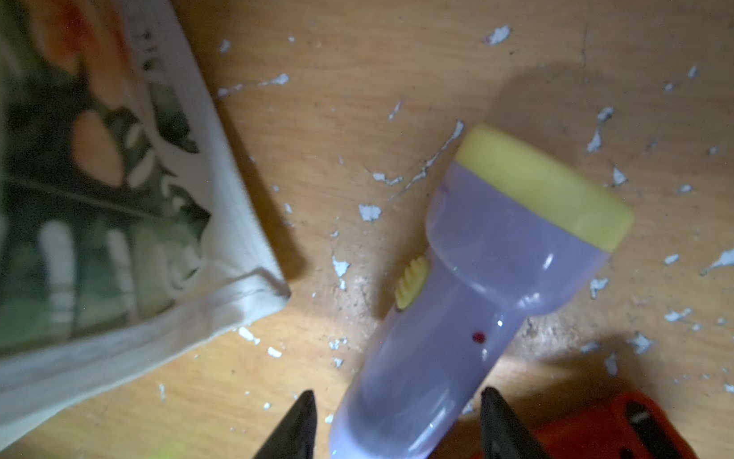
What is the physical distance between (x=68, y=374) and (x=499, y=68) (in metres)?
0.14

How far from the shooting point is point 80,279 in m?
0.08

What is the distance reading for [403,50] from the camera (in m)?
0.10

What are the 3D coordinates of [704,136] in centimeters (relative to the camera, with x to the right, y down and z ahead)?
(10.1, -2.6, 8.3)

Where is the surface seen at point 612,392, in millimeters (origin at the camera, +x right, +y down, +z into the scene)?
(93, 57, 106)

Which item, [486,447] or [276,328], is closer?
[486,447]

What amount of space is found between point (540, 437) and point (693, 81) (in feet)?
0.38

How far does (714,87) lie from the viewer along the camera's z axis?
3.17 inches

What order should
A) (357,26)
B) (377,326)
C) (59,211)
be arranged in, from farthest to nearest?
(377,326) > (357,26) > (59,211)

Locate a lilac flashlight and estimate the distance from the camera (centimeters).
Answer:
(482, 284), 7.2 centimeters

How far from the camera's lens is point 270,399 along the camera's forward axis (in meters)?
0.15

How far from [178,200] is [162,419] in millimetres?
129

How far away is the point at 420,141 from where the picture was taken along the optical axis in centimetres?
10.4

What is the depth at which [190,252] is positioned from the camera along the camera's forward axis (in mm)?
110

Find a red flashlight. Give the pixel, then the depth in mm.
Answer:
(607, 447), 87 mm

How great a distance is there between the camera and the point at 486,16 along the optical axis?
92 millimetres

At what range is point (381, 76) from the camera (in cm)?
10.3

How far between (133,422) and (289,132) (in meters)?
0.18

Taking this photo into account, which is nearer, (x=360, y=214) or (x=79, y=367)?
(x=79, y=367)
